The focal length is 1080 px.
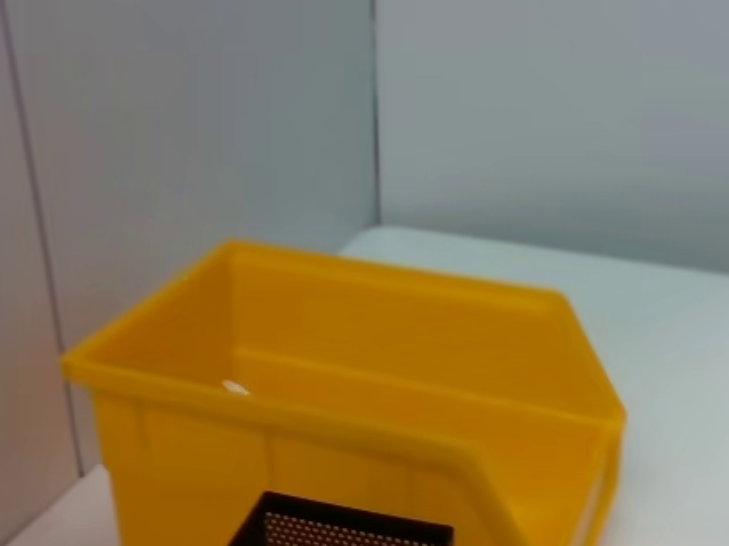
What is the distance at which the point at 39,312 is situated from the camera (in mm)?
543

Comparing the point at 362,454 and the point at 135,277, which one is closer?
the point at 362,454

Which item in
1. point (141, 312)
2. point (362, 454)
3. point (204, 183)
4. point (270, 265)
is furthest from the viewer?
point (204, 183)

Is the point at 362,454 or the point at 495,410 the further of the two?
the point at 495,410

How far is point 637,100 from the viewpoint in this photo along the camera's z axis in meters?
0.85

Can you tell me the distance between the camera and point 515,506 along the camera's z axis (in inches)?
21.43

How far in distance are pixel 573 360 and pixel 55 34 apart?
0.29 metres

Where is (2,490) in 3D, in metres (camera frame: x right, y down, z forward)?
(-0.175, 0.106, 0.538)

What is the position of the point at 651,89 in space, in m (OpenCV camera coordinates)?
(0.228, -0.146, 0.850)

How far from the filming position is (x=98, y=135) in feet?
1.85

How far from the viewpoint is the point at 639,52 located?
84.0 cm

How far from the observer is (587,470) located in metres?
0.48

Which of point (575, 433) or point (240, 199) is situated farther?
point (240, 199)

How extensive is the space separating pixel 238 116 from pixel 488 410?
26.9 cm

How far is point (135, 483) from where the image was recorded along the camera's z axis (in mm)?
484

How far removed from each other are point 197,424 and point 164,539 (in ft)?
0.25

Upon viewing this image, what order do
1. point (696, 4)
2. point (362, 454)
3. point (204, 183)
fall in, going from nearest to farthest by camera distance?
point (362, 454) → point (204, 183) → point (696, 4)

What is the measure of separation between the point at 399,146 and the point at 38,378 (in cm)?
42.9

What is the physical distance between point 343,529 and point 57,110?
266 millimetres

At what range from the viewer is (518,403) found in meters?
0.53

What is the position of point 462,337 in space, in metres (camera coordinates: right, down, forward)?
(0.048, 0.032, 0.529)

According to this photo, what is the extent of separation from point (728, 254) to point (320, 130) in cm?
36.1

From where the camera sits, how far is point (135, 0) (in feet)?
1.89
